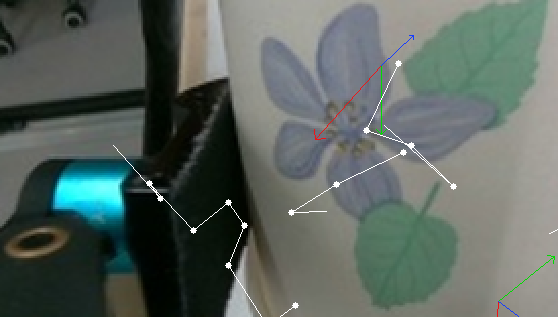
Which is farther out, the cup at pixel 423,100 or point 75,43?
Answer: Point 75,43
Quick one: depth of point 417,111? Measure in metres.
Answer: Approx. 0.073 meters
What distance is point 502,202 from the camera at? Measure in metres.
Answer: Approx. 0.075 meters
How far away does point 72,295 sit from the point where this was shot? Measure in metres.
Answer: Approx. 0.066 meters
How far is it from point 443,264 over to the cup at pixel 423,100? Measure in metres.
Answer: Approx. 0.023 meters
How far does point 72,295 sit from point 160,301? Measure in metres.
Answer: Approx. 0.019 meters
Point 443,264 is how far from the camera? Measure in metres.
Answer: Approx. 0.079 meters
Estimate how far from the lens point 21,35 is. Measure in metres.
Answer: Approx. 1.851 meters
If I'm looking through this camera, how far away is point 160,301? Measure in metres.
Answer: Approx. 0.084 meters
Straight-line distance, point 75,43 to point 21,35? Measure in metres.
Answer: Approx. 0.196 meters
